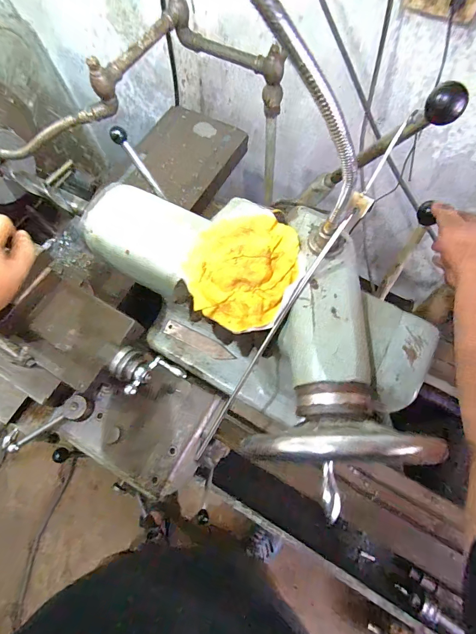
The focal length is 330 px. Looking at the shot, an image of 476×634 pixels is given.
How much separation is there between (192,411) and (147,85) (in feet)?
3.810

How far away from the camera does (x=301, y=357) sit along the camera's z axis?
36.4 cm

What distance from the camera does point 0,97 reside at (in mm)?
591

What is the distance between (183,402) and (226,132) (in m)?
0.612

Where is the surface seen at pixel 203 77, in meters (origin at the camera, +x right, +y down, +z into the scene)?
(-0.102, -0.717, 0.995)

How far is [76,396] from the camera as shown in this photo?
59.6cm

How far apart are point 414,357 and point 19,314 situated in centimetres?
59.5

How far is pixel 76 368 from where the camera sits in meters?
0.517

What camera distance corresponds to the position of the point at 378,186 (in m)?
1.008

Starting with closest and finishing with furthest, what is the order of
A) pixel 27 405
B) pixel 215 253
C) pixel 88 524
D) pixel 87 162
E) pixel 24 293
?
pixel 215 253, pixel 24 293, pixel 27 405, pixel 87 162, pixel 88 524

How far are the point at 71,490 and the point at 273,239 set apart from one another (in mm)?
1330

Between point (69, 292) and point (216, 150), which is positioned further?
point (216, 150)

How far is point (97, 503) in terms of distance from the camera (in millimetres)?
1283

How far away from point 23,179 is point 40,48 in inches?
17.55

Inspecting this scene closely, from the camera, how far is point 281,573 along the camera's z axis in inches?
49.54

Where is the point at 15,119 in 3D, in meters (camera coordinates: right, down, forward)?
(-0.424, -0.375, 0.634)

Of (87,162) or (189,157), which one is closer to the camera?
(189,157)

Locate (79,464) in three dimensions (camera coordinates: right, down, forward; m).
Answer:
(-0.619, 0.576, 1.301)

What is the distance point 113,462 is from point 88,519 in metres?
0.925

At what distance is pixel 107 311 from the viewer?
1.803ft

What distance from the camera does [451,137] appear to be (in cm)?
78.3

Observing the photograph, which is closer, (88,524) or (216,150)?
(216,150)

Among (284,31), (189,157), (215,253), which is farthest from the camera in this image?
(189,157)
